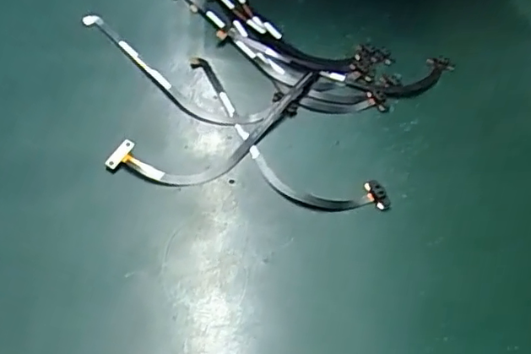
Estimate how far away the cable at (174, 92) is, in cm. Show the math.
Edges: (82, 22), (268, 115)
Physical size ≈ 7.3 cm
Apparent size = √((268 − 82)² + (115 − 22)²) = 208 px
Focal length ≈ 580 px
Depth = focal length × physical size / apparent size = 580 × 7.3 / 208 = 20.4 cm
